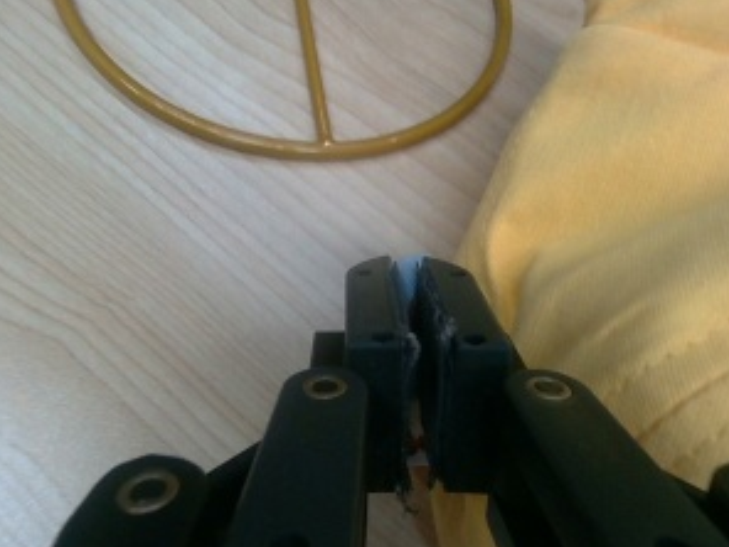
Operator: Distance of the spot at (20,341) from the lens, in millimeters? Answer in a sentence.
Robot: Its depth is about 126 mm.
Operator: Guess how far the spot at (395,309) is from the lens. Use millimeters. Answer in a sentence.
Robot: I'd estimate 90 mm.
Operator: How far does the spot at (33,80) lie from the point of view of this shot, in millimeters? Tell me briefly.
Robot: Somewhere near 153 mm.
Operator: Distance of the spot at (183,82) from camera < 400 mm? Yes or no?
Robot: Yes.
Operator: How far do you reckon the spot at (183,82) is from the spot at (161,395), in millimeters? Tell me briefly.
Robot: approx 95 mm
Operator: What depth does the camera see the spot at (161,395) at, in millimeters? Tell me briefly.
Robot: Close to 128 mm.
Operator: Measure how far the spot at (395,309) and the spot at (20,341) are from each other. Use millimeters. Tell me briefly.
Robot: approx 95 mm
